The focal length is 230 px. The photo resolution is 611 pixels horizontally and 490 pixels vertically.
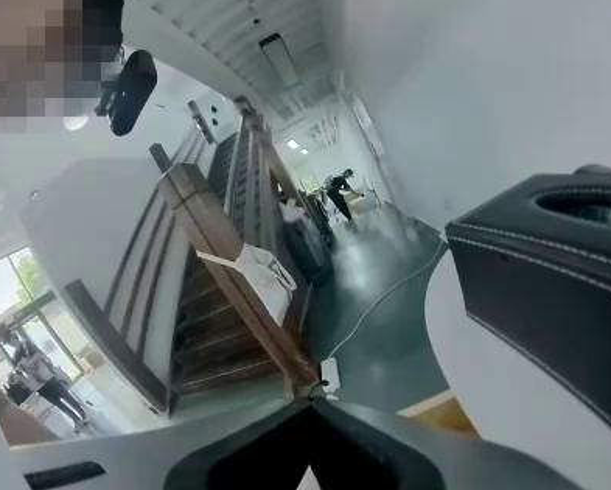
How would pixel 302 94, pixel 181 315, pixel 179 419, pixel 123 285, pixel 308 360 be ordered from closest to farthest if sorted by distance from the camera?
pixel 308 360 → pixel 179 419 → pixel 123 285 → pixel 181 315 → pixel 302 94

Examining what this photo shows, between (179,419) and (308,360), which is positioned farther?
(179,419)

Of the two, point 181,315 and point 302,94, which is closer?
point 181,315

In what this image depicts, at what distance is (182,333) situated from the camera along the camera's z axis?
1.98m

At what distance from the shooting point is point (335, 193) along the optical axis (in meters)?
5.04

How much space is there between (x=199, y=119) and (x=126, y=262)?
430.5 centimetres

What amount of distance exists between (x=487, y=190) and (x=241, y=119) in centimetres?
256.7

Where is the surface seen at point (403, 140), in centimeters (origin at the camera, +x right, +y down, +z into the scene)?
(85.5, -94.7, 196.5)

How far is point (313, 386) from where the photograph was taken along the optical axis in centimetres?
114.7

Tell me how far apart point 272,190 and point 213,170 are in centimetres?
205.4

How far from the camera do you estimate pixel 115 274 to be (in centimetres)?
180.1

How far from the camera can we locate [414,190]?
2.36 metres

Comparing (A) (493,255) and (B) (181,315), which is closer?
(A) (493,255)

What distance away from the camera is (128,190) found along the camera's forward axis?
2407 millimetres

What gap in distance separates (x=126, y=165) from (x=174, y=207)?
244.9 centimetres

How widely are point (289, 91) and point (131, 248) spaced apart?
319.1cm

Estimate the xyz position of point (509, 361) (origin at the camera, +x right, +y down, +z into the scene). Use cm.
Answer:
(14.9, 7.9, 12.3)

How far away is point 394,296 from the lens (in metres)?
1.67

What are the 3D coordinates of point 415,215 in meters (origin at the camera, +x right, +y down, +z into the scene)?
(1.338, -0.388, 2.730)

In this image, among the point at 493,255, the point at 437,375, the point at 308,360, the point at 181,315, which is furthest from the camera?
the point at 181,315

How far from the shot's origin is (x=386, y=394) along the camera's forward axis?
93.5 cm

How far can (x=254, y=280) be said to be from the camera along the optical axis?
102.0 cm

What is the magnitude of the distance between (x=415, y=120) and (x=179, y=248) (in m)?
2.75
